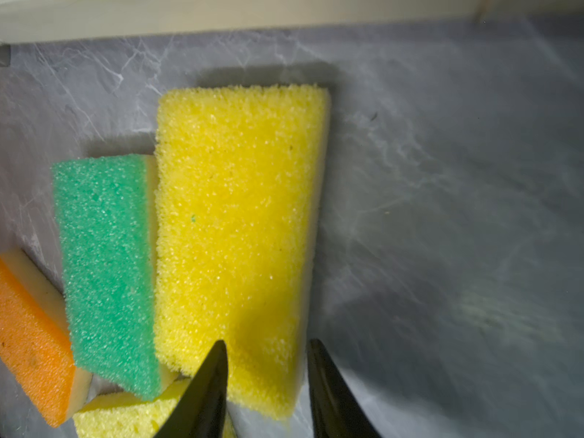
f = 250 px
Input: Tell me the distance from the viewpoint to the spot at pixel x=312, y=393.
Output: 90 mm
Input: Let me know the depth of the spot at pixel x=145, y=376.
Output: 123 mm
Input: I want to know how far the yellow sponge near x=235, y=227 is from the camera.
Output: 94 mm
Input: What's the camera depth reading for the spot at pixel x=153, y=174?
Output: 112 mm
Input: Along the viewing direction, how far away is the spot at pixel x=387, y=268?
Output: 96 mm
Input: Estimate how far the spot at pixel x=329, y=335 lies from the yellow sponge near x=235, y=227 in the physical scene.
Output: 58 mm
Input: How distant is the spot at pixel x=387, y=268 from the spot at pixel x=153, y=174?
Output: 109 mm
